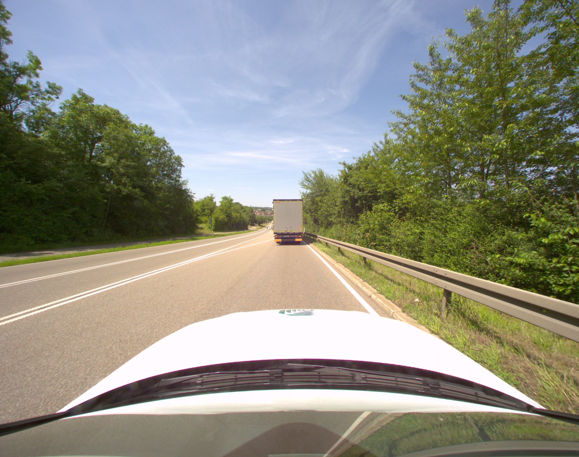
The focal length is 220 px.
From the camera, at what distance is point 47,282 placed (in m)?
6.23

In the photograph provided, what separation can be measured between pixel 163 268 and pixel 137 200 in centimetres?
2361

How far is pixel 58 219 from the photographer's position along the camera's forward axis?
61.2 feet

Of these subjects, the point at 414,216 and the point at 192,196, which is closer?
the point at 414,216

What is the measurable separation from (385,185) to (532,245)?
22.9 feet

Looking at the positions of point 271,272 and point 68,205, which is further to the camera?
point 68,205

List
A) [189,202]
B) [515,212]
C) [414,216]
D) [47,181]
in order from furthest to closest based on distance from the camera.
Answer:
1. [189,202]
2. [47,181]
3. [414,216]
4. [515,212]

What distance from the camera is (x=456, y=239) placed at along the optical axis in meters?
6.62

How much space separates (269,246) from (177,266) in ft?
32.6

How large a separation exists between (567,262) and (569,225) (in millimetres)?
827

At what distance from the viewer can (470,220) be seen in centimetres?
609

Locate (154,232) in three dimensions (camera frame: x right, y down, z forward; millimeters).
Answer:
(-20844, 802, 32545)

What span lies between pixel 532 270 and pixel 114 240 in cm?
3168

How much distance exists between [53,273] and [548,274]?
44.3 ft

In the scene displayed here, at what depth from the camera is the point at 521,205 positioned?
4.84 metres

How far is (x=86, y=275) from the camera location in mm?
7194

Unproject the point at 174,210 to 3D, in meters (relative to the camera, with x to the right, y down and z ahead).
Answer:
(-21.64, -2.93, 39.27)

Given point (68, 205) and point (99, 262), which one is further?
point (68, 205)

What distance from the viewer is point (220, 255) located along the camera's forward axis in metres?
12.3

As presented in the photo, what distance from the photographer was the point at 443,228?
6799 mm

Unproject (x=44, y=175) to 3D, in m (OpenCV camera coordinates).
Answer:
(-21.62, -4.46, 18.82)

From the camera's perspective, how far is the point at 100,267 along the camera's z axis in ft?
28.3

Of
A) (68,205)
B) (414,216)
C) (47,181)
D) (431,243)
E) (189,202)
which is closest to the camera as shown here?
(431,243)
